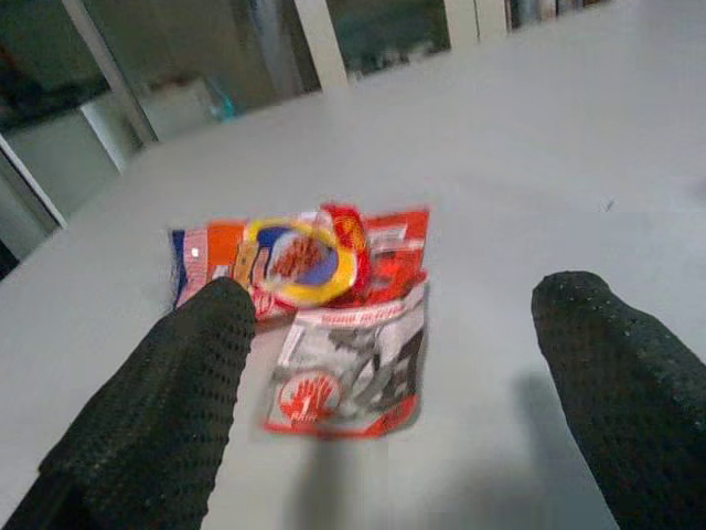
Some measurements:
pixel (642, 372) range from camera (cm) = 6.4
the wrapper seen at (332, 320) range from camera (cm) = 21.6
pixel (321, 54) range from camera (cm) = 93.3
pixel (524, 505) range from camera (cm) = 12.6
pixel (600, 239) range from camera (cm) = 21.1
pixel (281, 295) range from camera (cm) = 21.5
